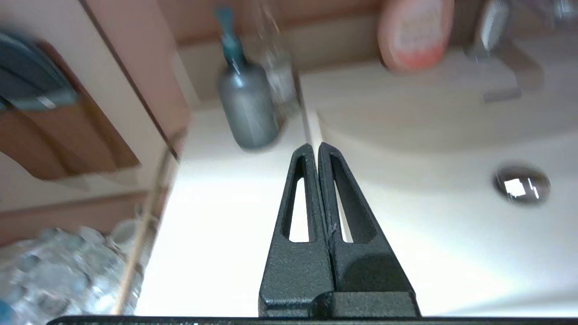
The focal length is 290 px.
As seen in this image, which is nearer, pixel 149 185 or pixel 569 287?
pixel 569 287

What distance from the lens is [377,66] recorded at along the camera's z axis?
1.698ft

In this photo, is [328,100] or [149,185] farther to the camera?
[149,185]

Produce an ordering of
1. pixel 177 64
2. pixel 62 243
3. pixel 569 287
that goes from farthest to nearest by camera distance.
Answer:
pixel 62 243 > pixel 177 64 > pixel 569 287

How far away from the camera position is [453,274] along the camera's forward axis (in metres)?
0.36

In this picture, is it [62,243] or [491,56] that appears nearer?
[491,56]

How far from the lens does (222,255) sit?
36.6 cm

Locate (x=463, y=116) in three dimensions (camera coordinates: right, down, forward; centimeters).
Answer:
(28.9, -8.6, 47.7)

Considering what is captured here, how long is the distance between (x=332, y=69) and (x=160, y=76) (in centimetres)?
33.0

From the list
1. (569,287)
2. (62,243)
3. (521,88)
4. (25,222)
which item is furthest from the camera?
(25,222)

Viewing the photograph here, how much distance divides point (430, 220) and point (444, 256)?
0.182 ft

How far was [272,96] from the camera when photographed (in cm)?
51.0

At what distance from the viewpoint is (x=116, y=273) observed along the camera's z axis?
2.387 feet

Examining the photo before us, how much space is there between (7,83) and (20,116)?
0.09 m

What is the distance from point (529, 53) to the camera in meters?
0.46

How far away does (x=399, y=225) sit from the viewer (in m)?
0.41

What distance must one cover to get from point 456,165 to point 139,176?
0.73 meters

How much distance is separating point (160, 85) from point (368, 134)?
416mm

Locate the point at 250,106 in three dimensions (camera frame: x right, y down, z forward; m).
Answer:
(-0.058, -0.092, 0.433)

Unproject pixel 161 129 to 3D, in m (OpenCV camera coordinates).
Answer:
(-0.291, -0.087, 0.659)

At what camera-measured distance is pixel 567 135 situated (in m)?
0.46

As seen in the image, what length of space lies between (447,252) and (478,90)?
0.861 ft

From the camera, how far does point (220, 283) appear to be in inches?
13.35
